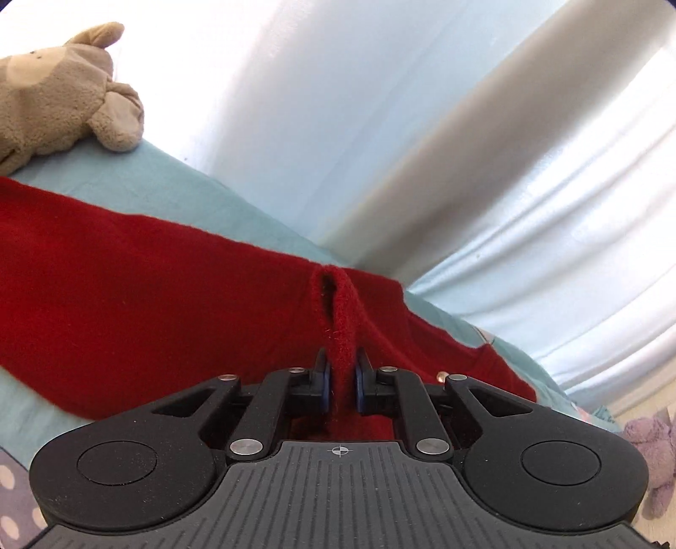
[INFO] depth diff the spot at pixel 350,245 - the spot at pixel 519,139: 12.6 centimeters
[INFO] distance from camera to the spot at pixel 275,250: 31.0 centimeters
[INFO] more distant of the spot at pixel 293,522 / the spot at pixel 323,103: the spot at pixel 323,103
